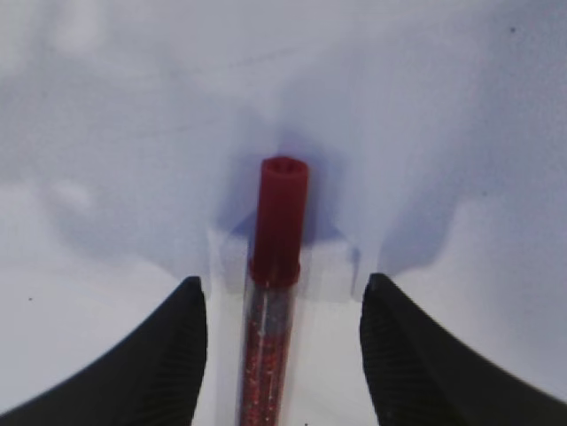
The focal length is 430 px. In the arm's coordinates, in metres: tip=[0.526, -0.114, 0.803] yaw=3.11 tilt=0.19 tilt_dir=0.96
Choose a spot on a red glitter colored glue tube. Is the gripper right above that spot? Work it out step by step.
Red glitter colored glue tube: at (273, 303)
Going straight down, the gripper lands at: (281, 288)
Error right in the image ≈ -0.001 m
Error up in the image ≈ 0.001 m
Image right, in the arm's axes = (cos(yaw), sin(yaw)) = (cos(3.11), sin(3.11)) = (-1.000, 0.032)
Image up, in the arm's axes = (-sin(yaw), cos(yaw)) = (-0.032, -1.000)
Move = error right × image right + error up × image up = -0.001 × (-1.000, 0.032) + 0.001 × (-0.032, -1.000) = (0.001, -0.001) m
Target = tip + move = (0.526, -0.114) + (0.001, -0.001) = (0.527, -0.115) m
Length of the move = √(0.001² + (-0.001)²) = 0.001 m
Lined up (within 0.02 m)? 0.001 < 0.02, so yes
